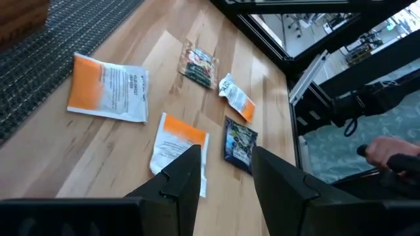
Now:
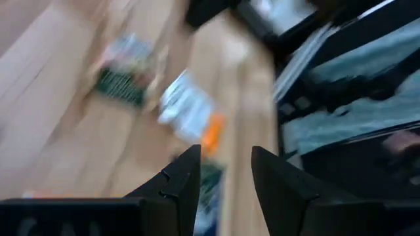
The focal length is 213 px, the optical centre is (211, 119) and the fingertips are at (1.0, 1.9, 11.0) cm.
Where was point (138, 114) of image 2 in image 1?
[207, 90]
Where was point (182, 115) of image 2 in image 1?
[230, 97]
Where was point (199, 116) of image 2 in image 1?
[239, 100]
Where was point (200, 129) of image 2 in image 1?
[240, 107]
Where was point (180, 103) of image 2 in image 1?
[228, 90]
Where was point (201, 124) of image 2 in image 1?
[240, 105]
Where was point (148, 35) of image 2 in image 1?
[208, 50]
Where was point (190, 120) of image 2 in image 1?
[234, 101]
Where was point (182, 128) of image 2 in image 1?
[230, 103]
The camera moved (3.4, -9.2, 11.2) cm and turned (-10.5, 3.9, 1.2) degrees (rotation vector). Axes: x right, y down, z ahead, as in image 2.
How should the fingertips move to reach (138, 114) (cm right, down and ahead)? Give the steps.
In image 1: (207, 90)
Lens distortion: small
With the camera's turn undone = (207, 90) rotated by (10.5, -3.9, -1.2) degrees = (191, 49)
Parallax in y = 49 - 114 = -65 px
Pixels from centre = 49 - 119 = -70 px
Depth = (focal length * move down - pixels from centre * move ahead) / parallax = (213 * (-9.2) - (-70) * 11.2) / (-65) = (-1959.6 - (-784)) / (-65) = -1175.6 / (-65) = 18.1 cm
Right of the camera = (x - centre x) * depth / focal length = (138 - 211) * 18.1 / 213 = -6.2 cm
Down from the camera = (y - centre y) * depth / focal length = (114 - 119) * 18.1 / 213 = -0.4 cm
Offset = (right, down, depth) - fingertips = (-6.2, -0.4, 18.1) - (1.0, 1.9, 11.0) = (-7.2, -2.3, 7.1) cm
Between the fingers? no
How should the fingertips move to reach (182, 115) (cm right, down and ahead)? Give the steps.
In image 1: (230, 97)
Lens distortion: small
With the camera's turn undone = (230, 97) rotated by (10.5, -3.9, -1.2) degrees = (215, 56)
Parallax in y = 56 - 115 = -59 px
Pixels from centre = 56 - 119 = -63 px
Depth = (focal length * move down - pixels from centre * move ahead) / parallax = (213 * (-9.2) - (-63) * 11.2) / (-59) = (-1959.6 - (-705.6)) / (-59) = -1254 / (-59) = 21.3 cm
Right of the camera = (x - centre x) * depth / focal length = (182 - 211) * 21.3 / 213 = -2.9 cm
Down from the camera = (y - centre y) * depth / focal length = (115 - 119) * 21.3 / 213 = -0.4 cm
Offset = (right, down, depth) - fingertips = (-2.9, -0.4, 21.3) - (1.0, 1.9, 11.0) = (-3.9, -2.3, 10.3) cm
Between the fingers? no
